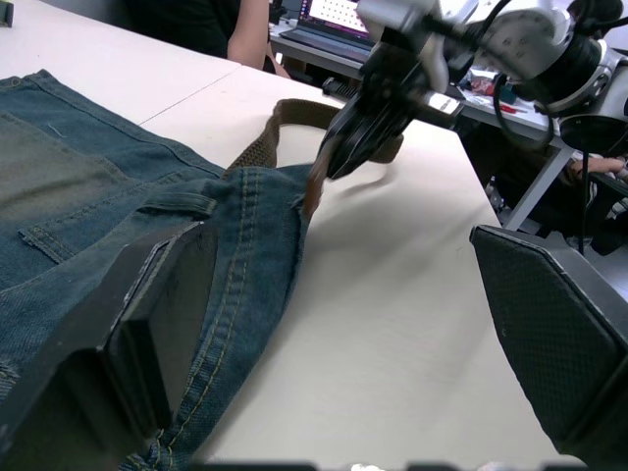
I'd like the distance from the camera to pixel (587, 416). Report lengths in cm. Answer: 6.2
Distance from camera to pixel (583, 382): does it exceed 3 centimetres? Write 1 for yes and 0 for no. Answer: 1
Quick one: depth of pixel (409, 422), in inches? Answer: 7.9
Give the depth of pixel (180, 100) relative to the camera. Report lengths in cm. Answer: 50.6
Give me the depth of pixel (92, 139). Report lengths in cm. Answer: 36.6
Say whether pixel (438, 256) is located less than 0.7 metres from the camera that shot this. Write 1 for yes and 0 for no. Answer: 1
